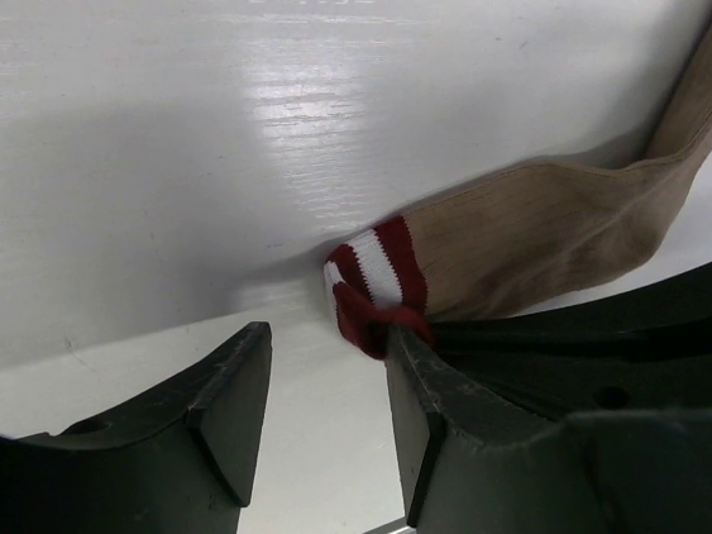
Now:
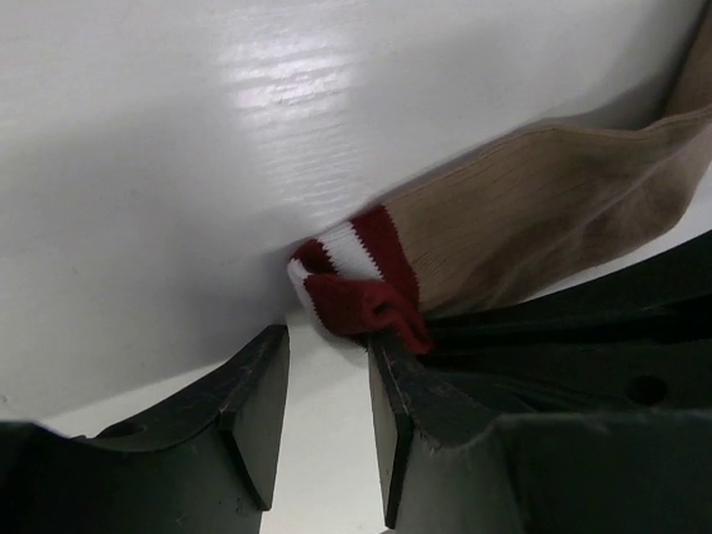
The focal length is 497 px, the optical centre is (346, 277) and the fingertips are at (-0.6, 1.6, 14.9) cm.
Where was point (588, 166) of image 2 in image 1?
[576, 198]
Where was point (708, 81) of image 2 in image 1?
[678, 134]
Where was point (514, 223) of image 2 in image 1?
[511, 243]
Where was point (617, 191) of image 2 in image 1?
[599, 223]
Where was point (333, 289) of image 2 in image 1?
[357, 288]
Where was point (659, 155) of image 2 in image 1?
[635, 192]
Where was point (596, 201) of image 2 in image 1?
[581, 230]
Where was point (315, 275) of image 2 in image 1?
[345, 276]
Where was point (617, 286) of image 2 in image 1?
[602, 311]
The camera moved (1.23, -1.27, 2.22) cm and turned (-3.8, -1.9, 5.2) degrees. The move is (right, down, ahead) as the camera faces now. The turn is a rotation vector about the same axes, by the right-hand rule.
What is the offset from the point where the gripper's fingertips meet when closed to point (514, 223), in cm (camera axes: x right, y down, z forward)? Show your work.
Match in image 1: (511, 243)
Lens distortion: small
With the camera's turn undone = (511, 243) rotated by (3.8, 1.9, -5.2) degrees = (526, 193)
Shift in y = 193 - 223 = -30 px
Pixels from centre = 193 - 277 = -84 px
Depth = (focal length * move down - pixels from centre * move ahead) / shift = (497 * (-1.27) - (-84) * 2.22) / (-30) = (-631.19 - (-186.48)) / (-30) = -444.71 / (-30) = 14.8 cm
Right of the camera = (x - centre x) * depth / focal length = (514 - 346) * 14.8 / 497 = 5.0 cm
Down from the camera = (y - centre y) * depth / focal length = (223 - 277) * 14.8 / 497 = -1.6 cm
Offset = (right, down, depth) - fingertips = (5.0, -1.6, 14.8) - (-0.6, 1.6, 14.9) = (5.6, -3.2, -0.1) cm
Between the fingers? no
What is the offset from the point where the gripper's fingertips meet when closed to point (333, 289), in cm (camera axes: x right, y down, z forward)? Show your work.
Match in image 1: (357, 288)
Lens distortion: small
With the camera's turn undone = (357, 288) rotated by (3.8, 1.9, -5.2) degrees = (373, 253)
Shift in x = 373 - 333 = 40 px
Pixels from centre = 373 - 346 = 27 px
Depth = (focal length * move right - pixels from centre * move ahead) / shift = (497 * 1.23 - 27 * 2.22) / 40 = (611.31 - 59.94) / 40 = 551.37 / 40 = 13.8 cm
Right of the camera = (x - centre x) * depth / focal length = (333 - 346) * 13.8 / 497 = -0.4 cm
Down from the camera = (y - centre y) * depth / focal length = (289 - 277) * 13.8 / 497 = 0.3 cm
Offset = (right, down, depth) - fingertips = (-0.4, 0.3, 13.8) - (-0.6, 1.6, 14.9) = (0.2, -1.3, -1.1) cm
Between the fingers? maybe
